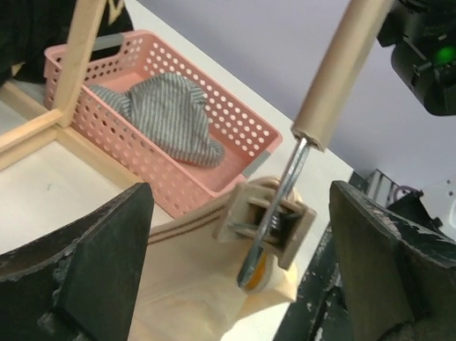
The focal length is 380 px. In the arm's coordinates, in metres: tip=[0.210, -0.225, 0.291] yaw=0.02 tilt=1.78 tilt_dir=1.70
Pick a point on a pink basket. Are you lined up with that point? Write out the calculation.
Pink basket: pixel (186, 185)
Going straight down, the gripper lands at: (240, 189)
Offset right in the picture ≈ 0.028 m (measured parallel to the ground, though from here the point appears left of the landing spot)
Offset up in the picture ≈ 0.220 m
Picture right, in the arm's axes = (cos(yaw), sin(yaw)) = (cos(0.02), sin(0.02)) = (1.000, 0.020)
Picture up, in the arm's axes = (-sin(yaw), cos(yaw)) = (-0.020, 1.000)
Move = offset right * picture right + offset up * picture up = 0.028 * (1.000, 0.020) + 0.220 * (-0.020, 1.000) = (0.024, 0.221) m
New position = tip + move = (0.210, -0.225) + (0.024, 0.221) = (0.234, -0.004) m
Distance to move = sqrt(0.024^2 + 0.221^2) = 0.222 m
Lined up (within 0.02 m)? 0.222 >= 0.02, so no
